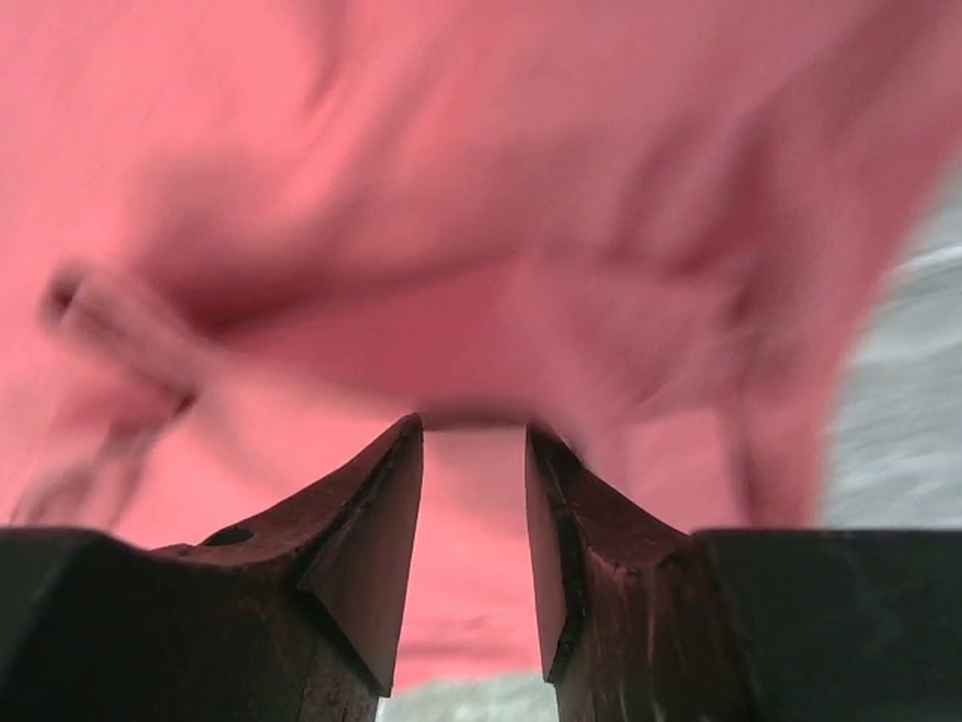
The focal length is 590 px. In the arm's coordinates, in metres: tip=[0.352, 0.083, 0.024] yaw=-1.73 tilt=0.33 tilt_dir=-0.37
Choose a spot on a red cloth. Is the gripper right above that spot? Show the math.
Red cloth: at (620, 221)
Going straight down, the gripper lands at: (471, 425)
Error right in the picture ≈ 0.035 m
Error up in the picture ≈ 0.050 m
Picture right, in the arm's axes = (cos(yaw), sin(yaw)) = (cos(-1.73), sin(-1.73)) = (-0.159, -0.987)
Picture up, in the arm's axes = (-sin(yaw), cos(yaw)) = (0.987, -0.159)
Move = error right × picture right + error up × picture up = 0.035 × (-0.159, -0.987) + 0.050 × (0.987, -0.159) = (0.044, -0.042) m
Goal = tip + move = (0.352, 0.083) + (0.044, -0.042) = (0.396, 0.041) m
Length of the move = √(0.044² + (-0.042)²) = 0.061 m
Lined up (within 0.02 m)? 0.061 ≥ 0.02, so no
